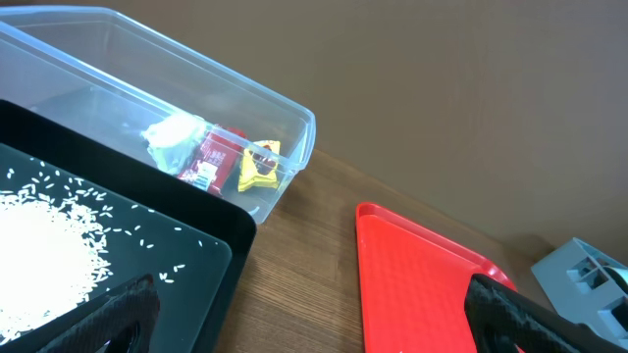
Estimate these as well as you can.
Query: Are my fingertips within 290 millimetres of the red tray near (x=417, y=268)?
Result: No
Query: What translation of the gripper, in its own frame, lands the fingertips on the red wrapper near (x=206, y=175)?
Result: Left 112 millimetres, down 70 millimetres, forward 225 millimetres
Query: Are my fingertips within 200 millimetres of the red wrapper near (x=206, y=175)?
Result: No
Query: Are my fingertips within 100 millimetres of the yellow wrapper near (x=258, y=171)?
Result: No
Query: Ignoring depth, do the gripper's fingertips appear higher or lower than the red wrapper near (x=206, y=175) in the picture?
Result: Lower
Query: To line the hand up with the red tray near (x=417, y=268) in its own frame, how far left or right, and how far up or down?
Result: Right 146 millimetres, down 243 millimetres
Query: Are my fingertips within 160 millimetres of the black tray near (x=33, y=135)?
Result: No
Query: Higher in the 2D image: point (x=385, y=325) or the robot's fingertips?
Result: The robot's fingertips
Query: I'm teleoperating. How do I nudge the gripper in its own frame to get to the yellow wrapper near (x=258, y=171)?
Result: Left 56 millimetres, down 62 millimetres, forward 217 millimetres
